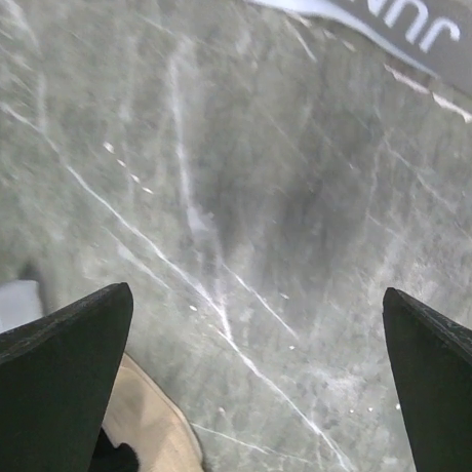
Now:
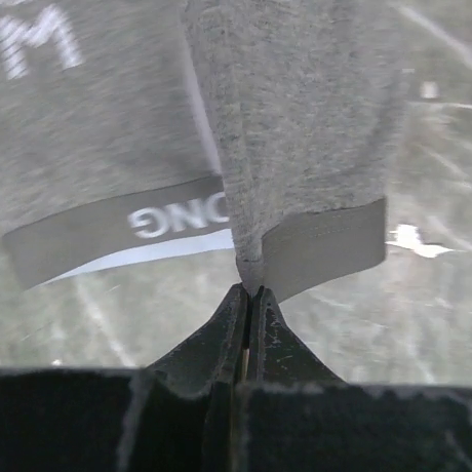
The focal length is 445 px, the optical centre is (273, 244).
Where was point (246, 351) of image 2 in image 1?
on the gripper
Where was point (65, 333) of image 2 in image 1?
[132, 115]
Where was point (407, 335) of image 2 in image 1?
out of view
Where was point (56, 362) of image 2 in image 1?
[108, 146]
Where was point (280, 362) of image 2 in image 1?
on the gripper
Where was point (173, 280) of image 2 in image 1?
[275, 100]
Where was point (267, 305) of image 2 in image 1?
on the gripper
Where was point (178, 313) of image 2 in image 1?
[263, 140]
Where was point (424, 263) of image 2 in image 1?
out of view
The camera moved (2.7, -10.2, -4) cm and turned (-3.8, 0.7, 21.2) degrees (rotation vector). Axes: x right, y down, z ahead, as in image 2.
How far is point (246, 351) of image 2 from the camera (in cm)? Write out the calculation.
Match in image 1: it moves with the camera, so can't triangulate
Depth by eye ≈ 9.3 cm
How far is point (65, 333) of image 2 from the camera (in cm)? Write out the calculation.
Match in image 1: (132, 115)
Lens distortion: small
Without the rotation = (132, 115) rotated by (3.8, -0.7, -21.2) degrees = (80, 145)
Parallax in y = 145 - 333 = -188 px
Pixels from centre = 145 - 244 = -99 px
Depth = (focal length · move down - pixels from centre · move ahead) / parallax = (445 · (-10.2) - (-99) · (-4)) / (-188) = (-4539 - 396) / (-188) = -4935 / (-188) = 26.2 cm
